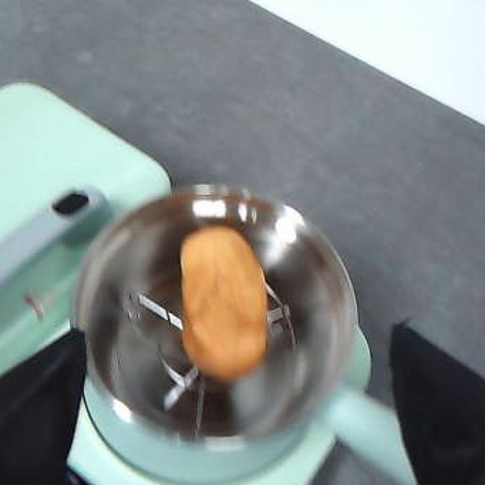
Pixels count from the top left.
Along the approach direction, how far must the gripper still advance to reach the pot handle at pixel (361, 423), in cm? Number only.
17.1

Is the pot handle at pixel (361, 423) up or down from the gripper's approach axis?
down

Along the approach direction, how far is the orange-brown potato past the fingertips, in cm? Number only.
20.8

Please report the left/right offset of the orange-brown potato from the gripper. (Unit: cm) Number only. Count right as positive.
-0.8

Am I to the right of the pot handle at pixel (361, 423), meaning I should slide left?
Nope.

